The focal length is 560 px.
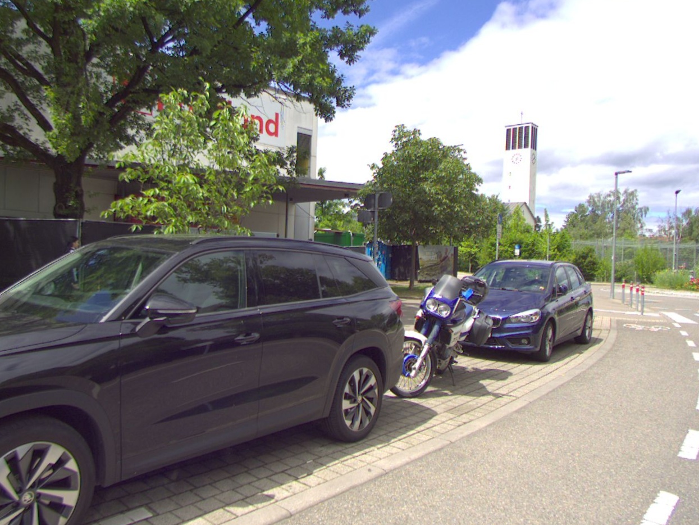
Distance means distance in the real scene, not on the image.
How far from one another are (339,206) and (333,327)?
3668 centimetres

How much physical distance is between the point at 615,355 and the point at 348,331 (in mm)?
7159

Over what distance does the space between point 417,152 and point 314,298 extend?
62.8 feet

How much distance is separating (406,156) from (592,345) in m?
14.1

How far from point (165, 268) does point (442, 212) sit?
19.3 m

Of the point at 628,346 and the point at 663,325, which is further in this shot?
the point at 663,325

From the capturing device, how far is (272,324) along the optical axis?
386 centimetres

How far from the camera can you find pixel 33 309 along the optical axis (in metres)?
3.02

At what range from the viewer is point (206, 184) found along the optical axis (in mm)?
8352

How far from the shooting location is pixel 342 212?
4181cm

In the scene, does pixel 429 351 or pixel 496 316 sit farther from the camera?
pixel 496 316

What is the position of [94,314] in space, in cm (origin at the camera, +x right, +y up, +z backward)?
(-142, -28, -296)

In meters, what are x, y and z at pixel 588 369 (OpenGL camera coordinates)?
(3.42, -1.49, -8.58)

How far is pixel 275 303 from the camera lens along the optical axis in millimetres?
3868

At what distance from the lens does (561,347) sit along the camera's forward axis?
9.65 m

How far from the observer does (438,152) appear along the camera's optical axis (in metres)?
23.7

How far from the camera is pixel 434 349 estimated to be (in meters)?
6.49

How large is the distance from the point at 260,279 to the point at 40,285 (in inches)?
66.9

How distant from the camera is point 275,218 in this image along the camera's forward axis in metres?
31.2

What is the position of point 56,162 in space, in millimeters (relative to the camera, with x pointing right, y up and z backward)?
(-8906, 2941, -16052)

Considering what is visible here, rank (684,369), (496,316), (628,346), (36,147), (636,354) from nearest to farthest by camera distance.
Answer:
(496,316), (684,369), (636,354), (628,346), (36,147)

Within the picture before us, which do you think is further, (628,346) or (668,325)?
(668,325)

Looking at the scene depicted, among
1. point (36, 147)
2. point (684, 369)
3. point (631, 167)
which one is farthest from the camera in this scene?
point (631, 167)
